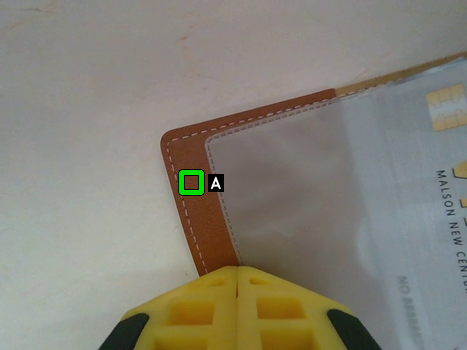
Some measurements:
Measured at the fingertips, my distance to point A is 3.6 cm.
